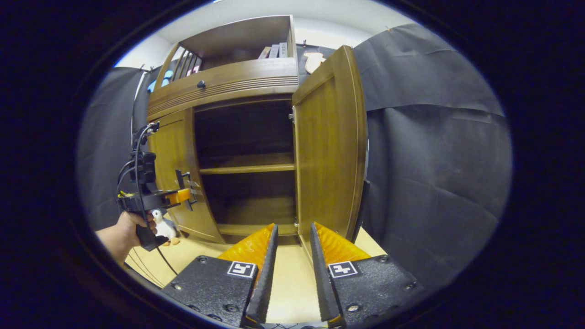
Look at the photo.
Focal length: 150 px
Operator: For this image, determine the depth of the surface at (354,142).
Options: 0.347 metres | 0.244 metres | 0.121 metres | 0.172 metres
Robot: 0.121 metres
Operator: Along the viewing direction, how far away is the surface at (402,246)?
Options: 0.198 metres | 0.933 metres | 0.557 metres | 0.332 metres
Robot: 0.557 metres
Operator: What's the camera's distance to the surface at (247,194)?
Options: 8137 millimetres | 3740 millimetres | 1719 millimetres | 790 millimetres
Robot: 790 millimetres
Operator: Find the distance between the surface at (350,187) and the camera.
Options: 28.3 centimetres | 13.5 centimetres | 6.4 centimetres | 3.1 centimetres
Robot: 13.5 centimetres
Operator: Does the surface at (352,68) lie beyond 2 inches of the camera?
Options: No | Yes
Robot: Yes
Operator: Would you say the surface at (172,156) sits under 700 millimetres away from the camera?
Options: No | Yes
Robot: Yes
